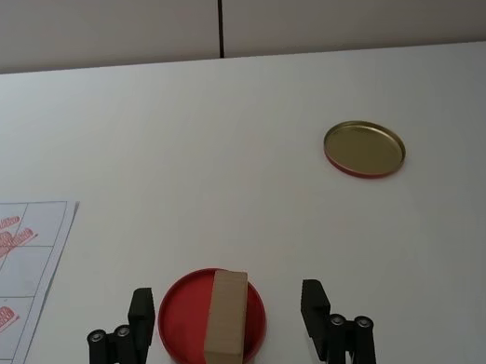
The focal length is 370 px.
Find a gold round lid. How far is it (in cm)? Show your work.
Location: (364, 147)
Edges: (323, 149), (405, 149)
Size in pixels = 405 - 323 = 82 px
Actual size ≈ 7.2 cm
Depth = focal length · actual size / size in pixels = 370 · 7.2 / 82 = 32.5 cm
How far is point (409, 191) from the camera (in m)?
0.30
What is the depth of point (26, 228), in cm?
28.5
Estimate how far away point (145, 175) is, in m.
0.31
